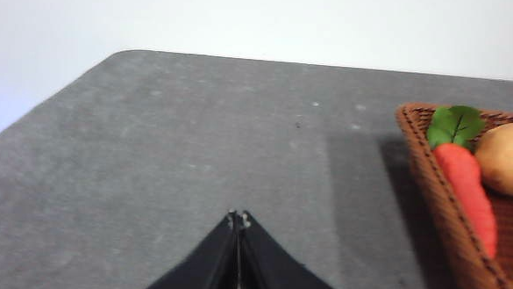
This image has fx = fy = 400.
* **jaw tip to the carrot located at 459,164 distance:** 29.8 cm
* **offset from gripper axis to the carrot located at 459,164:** right by 19.6 cm and down by 7.1 cm
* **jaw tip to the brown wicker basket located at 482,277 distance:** 16.5 cm
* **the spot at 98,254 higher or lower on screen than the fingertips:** lower
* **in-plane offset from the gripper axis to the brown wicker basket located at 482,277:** right by 13.3 cm and down by 7.3 cm
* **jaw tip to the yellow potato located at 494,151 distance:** 32.6 cm
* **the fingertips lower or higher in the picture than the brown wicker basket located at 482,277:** higher
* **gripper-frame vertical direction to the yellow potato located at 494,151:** down
